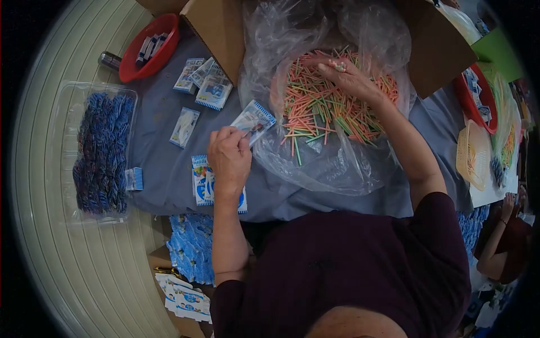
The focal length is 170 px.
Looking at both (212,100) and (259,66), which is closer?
(259,66)

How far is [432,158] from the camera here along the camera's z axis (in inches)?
8.87

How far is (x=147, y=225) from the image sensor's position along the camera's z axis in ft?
2.332

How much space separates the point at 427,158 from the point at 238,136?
365mm

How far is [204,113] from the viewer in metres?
0.397

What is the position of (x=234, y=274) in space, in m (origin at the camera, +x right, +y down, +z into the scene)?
(-0.084, 0.205, 0.293)

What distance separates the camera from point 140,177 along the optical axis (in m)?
0.420

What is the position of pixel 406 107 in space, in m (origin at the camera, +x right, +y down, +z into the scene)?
(0.303, -0.149, 0.301)

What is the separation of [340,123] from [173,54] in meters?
0.560

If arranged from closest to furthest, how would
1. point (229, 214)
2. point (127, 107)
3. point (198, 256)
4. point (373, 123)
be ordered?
1. point (229, 214)
2. point (373, 123)
3. point (127, 107)
4. point (198, 256)

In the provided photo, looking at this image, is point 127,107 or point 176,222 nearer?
point 127,107

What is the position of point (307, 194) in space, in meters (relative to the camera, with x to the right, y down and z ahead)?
(0.067, 0.050, 0.361)

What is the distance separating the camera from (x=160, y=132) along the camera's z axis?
41.4cm

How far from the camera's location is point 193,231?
592 mm

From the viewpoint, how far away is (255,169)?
1.246 ft

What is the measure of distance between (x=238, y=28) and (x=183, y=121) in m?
0.274

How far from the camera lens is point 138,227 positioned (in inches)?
24.92

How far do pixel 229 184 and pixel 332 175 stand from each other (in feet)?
0.646

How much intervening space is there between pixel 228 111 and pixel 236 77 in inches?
3.43

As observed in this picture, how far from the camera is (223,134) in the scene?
0.311 meters

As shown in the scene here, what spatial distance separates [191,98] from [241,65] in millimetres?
172

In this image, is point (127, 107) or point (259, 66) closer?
point (259, 66)

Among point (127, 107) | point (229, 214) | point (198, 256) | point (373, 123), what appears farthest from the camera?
point (198, 256)
